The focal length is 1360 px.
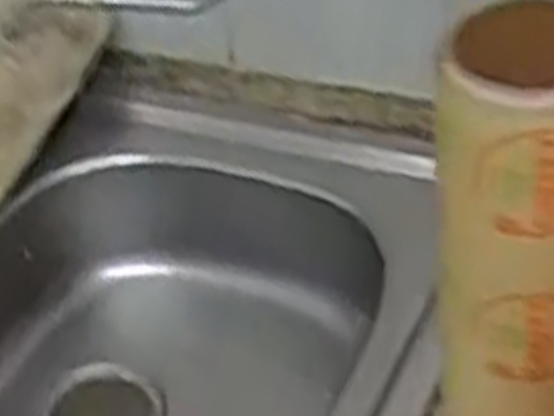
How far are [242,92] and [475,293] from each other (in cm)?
43.8

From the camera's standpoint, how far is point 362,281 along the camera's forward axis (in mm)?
1102

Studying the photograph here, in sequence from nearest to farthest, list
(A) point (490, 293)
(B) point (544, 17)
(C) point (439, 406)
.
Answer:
(B) point (544, 17), (A) point (490, 293), (C) point (439, 406)

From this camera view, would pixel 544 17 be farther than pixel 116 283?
No

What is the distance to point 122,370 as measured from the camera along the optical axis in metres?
1.123

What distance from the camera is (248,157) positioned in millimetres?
1107

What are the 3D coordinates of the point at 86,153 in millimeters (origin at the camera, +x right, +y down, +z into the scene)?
(-158, -46, 1127)

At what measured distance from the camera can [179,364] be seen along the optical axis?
1162 mm

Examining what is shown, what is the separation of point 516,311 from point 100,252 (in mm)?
483

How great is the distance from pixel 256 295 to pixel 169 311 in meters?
0.078

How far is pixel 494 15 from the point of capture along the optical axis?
0.663m

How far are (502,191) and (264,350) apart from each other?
1.630 ft

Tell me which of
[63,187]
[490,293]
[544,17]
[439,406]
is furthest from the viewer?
[63,187]

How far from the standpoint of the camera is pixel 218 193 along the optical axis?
111.4 cm

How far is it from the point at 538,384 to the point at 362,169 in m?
0.341

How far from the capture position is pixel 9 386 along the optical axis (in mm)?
1110

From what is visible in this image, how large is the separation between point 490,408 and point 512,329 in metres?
0.089

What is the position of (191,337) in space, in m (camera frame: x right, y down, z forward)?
(-0.072, 0.110, 1.152)

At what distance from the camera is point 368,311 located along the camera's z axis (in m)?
1.109

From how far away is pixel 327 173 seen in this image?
1085 mm

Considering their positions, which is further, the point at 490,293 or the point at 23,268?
the point at 23,268

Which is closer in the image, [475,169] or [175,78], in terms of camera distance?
[475,169]

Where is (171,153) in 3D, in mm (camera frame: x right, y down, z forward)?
(-86, -45, 1112)
